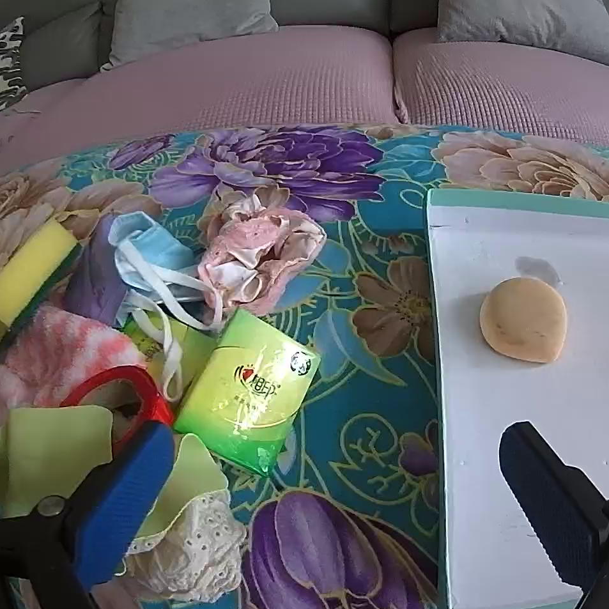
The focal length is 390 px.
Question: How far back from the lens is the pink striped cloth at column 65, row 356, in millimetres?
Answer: Roughly 160 mm from the viewpoint.

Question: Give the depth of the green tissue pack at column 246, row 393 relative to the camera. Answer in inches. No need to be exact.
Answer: Around 6 in.

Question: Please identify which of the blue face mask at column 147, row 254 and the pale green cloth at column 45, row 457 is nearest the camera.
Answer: The pale green cloth is nearer.

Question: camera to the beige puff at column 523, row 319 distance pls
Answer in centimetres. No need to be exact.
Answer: Maybe 18 cm.

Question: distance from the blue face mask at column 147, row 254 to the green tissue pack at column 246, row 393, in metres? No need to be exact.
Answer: Close to 0.09 m.

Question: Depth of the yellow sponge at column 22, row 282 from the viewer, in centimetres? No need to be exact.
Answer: It's 16 cm away.

